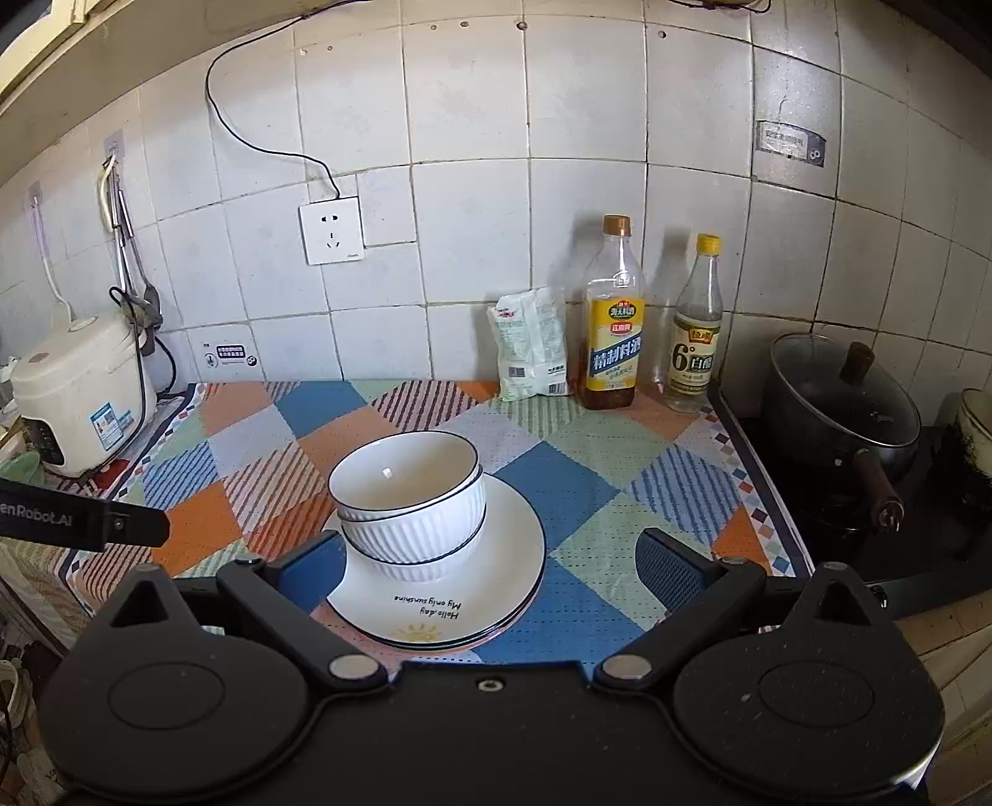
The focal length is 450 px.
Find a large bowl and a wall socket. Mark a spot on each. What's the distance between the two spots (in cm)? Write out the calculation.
Large bowl: at (397, 474), depth ≈ 37.5 cm
Wall socket: at (332, 225), depth ≈ 55.7 cm
Offset in the image plane ≈ 35.2 cm
Depth offset = 55.7 − 37.5 = 18.2 cm
Straight-line distance = √(offset in the image plane² + depth offset²) = √(35.2² + 18.2²) = 39.6 cm
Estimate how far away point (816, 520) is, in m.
0.473
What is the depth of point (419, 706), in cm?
4.9
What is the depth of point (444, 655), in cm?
33.8
